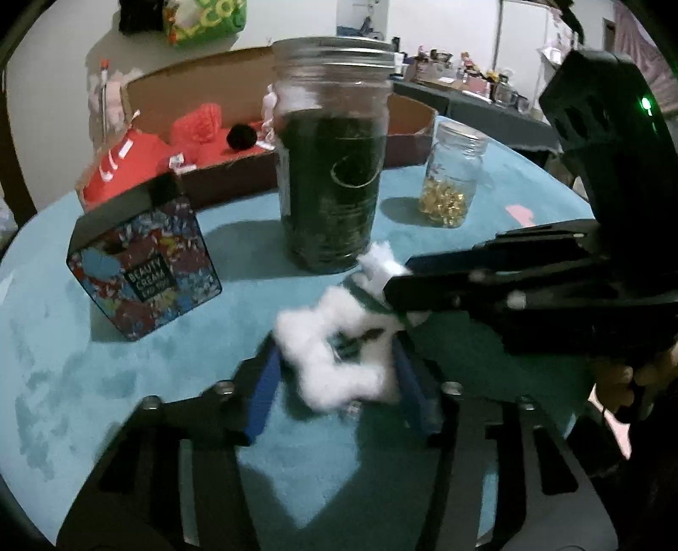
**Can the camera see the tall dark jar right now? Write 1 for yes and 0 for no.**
1

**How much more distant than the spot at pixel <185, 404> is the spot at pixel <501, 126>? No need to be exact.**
around 30 in

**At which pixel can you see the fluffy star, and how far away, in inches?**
<335, 360>, 4 in

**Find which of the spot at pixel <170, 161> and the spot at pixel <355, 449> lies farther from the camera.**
the spot at pixel <170, 161>

